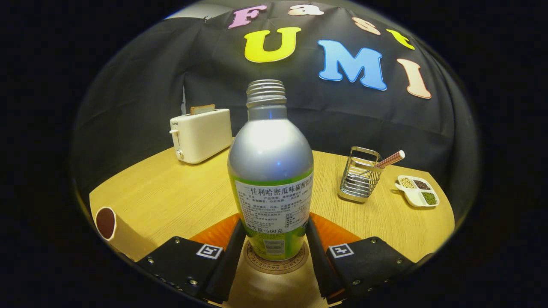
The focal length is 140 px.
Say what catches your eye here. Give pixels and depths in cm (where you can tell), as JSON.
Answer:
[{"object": "wooden table", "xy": [171, 192], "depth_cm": 25.9}, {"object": "round coaster", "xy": [276, 265]}, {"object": "white toaster", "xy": [200, 134], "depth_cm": 37.5}, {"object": "striped stick", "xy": [389, 159], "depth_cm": 16.1}, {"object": "wire metal holder", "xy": [359, 179]}, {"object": "small white divided dish", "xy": [417, 190]}]

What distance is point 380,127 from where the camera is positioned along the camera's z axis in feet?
1.431

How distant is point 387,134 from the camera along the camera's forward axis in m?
0.433

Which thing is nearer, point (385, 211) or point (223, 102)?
point (385, 211)

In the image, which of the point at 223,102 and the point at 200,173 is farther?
the point at 223,102

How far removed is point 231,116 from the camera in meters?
0.682

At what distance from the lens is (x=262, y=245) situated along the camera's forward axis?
0.342ft

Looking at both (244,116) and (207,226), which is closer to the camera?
(207,226)

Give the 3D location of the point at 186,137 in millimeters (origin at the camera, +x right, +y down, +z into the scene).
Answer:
(-267, -76, 342)

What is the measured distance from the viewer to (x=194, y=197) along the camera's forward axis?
0.254 m

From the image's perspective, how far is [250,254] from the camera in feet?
0.428

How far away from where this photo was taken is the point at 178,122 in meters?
0.321

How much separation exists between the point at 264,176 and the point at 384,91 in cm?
61.4

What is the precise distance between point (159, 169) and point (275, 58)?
698 mm

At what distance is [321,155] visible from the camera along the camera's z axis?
44.4 cm

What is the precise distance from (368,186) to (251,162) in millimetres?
256

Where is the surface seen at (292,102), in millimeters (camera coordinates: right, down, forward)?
(61, -276, 542)

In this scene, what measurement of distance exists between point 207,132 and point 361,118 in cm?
56.4
